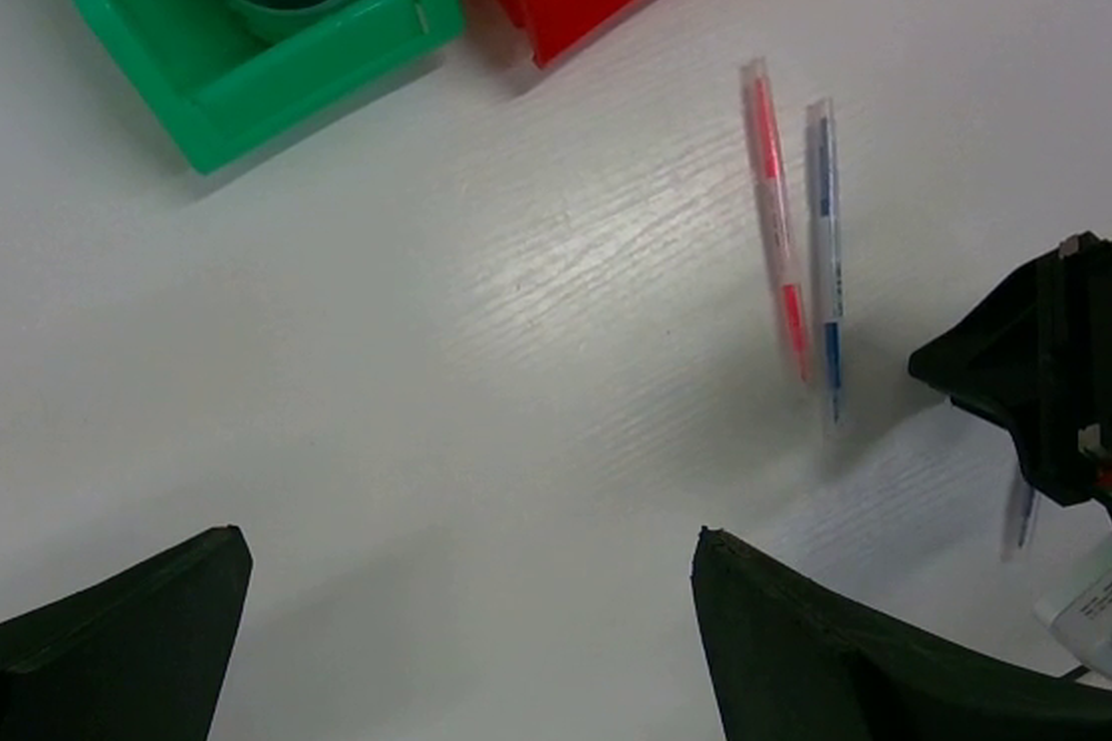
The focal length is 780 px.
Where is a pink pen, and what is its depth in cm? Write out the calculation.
Position in the image: (758, 96)
Endpoints: (754, 63), (796, 363)
Apparent size = sqrt((796 - 754)^2 + (363 - 63)^2) = 303 px
Actual size ≈ 13.7 cm
Depth = focal length * actual size / apparent size = 780 * 13.7 / 303 = 35.3 cm
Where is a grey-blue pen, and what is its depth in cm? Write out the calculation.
Position in the image: (824, 160)
Endpoints: (820, 102), (833, 429)
Apparent size = sqrt((833 - 820)^2 + (429 - 102)^2) = 327 px
Actual size ≈ 15.1 cm
Depth = focal length * actual size / apparent size = 780 * 15.1 / 327 = 36.0 cm
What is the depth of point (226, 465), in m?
0.34
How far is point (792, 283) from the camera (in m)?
0.36
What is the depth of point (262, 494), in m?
0.34
